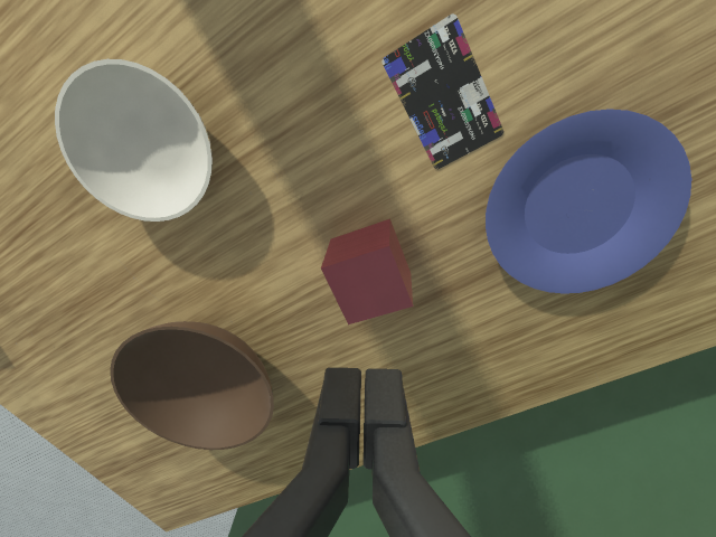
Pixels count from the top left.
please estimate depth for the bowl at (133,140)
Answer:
311 mm
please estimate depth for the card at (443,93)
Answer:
282 mm
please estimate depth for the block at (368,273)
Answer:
294 mm
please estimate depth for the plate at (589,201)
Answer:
306 mm
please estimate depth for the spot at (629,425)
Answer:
463 mm
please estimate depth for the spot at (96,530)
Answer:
1856 mm
